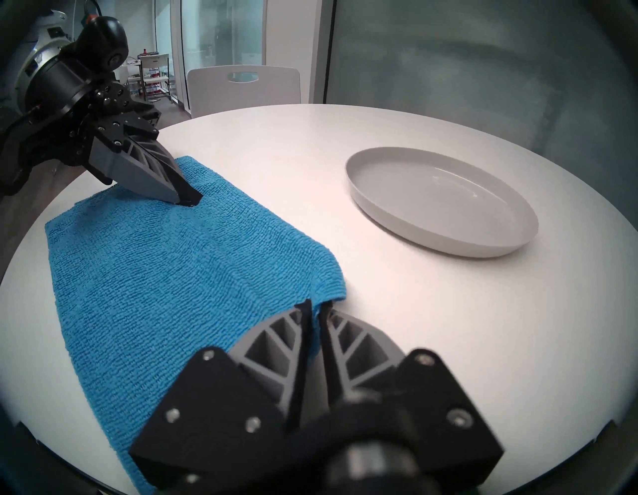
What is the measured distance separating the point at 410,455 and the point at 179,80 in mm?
4489

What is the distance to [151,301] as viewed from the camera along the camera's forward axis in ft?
0.379

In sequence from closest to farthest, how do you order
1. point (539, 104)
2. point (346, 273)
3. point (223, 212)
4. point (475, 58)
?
point (346, 273), point (223, 212), point (539, 104), point (475, 58)

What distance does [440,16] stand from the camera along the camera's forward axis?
618mm

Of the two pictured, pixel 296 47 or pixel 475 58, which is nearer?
pixel 475 58

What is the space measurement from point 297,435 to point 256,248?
0.117 meters

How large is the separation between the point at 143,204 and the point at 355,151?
0.850ft

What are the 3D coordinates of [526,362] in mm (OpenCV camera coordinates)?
(114, 66, 108)

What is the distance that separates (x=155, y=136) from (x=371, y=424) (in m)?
0.243

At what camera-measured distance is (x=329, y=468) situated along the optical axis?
0.125 feet

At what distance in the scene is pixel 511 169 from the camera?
35.9 centimetres

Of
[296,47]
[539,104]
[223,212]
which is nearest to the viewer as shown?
[223,212]

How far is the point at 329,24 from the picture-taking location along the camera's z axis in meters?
0.919

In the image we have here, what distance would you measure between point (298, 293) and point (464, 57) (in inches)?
35.86

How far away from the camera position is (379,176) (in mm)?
262

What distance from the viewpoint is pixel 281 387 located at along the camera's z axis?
0.203 ft

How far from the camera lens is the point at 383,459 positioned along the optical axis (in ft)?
0.126

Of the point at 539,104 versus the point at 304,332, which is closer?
the point at 304,332

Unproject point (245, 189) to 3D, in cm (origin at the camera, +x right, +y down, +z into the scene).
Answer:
(-6.5, -4.8, 22.1)

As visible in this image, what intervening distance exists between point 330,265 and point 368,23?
1113 millimetres

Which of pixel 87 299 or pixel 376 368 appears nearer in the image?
pixel 376 368

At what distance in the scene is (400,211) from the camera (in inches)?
8.26

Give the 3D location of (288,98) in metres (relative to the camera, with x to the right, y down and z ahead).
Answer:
(-0.111, -0.586, 0.961)
